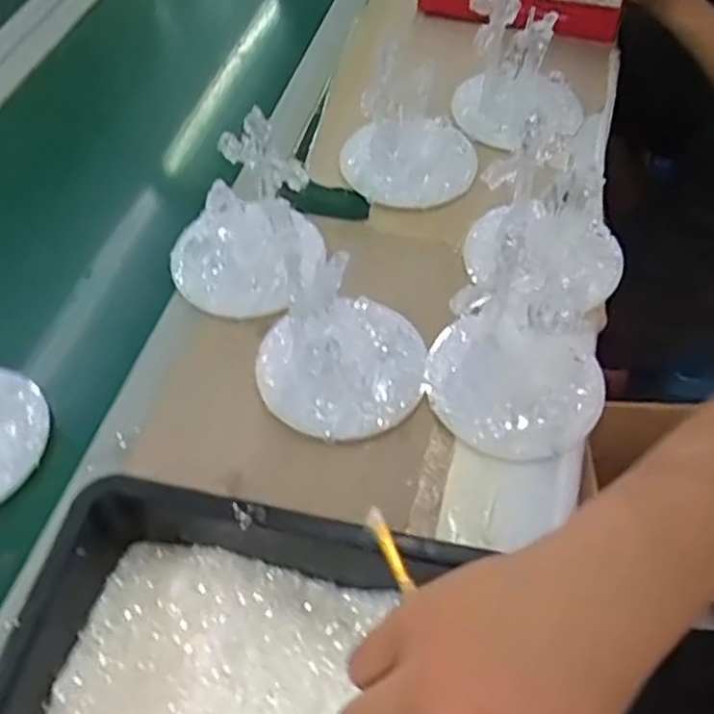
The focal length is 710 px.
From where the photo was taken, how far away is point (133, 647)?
396 millimetres

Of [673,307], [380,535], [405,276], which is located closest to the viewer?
[380,535]

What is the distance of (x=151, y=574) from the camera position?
0.421 meters

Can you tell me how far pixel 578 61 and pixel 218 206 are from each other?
1.475 ft

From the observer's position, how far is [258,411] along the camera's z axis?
1.729 feet

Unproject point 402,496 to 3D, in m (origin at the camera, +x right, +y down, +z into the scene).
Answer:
(0.033, 0.099, 0.506)

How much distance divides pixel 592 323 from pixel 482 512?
8.27 inches

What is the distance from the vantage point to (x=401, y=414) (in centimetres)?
51.9

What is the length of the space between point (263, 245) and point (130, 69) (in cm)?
92.5

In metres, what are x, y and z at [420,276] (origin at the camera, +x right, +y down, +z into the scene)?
(0.062, -0.077, 0.684)

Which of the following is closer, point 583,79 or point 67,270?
point 583,79

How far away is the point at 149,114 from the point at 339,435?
1127 mm

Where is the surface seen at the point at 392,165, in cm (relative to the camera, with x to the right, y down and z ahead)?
(3.3, -18.1, 67.5)

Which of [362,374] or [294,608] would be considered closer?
[294,608]

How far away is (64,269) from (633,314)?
876mm

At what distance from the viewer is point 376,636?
29.1 centimetres

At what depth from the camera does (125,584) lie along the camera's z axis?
1.378ft

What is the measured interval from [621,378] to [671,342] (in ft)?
0.583

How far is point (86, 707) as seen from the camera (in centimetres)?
37.6

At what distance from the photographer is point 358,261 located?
681 mm

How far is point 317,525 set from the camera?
0.391 meters

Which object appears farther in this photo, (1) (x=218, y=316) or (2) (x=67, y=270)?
(2) (x=67, y=270)

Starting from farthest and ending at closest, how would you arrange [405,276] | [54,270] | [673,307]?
[54,270], [673,307], [405,276]
